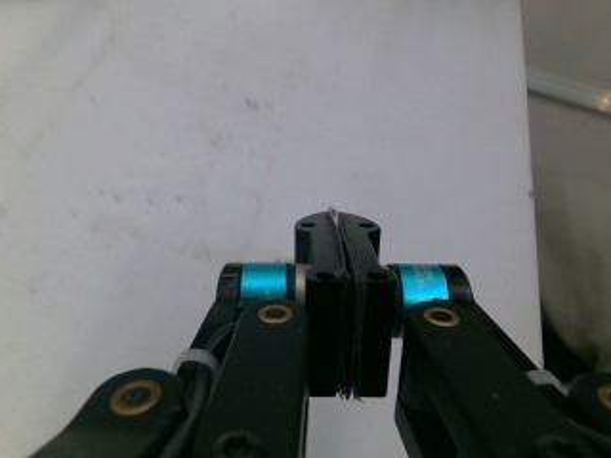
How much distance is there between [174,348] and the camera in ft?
0.570

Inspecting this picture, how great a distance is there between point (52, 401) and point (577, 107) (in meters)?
1.369

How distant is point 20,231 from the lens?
19.1 cm

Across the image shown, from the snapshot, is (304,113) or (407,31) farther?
(407,31)

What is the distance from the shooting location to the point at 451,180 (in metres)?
0.235

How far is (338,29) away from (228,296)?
25.7cm

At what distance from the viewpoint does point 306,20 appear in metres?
0.290

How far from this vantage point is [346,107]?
25.3 cm

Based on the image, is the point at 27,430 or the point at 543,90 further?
the point at 543,90

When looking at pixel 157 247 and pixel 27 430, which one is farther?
pixel 157 247

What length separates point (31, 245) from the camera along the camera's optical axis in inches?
7.42

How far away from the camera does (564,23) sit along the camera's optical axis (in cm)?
134.6

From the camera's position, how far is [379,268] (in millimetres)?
87

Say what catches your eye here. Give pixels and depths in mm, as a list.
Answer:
- mat [126, 124]: 228 mm

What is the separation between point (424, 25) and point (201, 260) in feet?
0.780

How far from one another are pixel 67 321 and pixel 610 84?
150.2cm

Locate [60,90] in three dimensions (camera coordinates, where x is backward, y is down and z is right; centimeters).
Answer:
(-23.5, -8.1, -14.3)

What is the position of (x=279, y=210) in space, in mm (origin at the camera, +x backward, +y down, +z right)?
(-212, -9, -13)
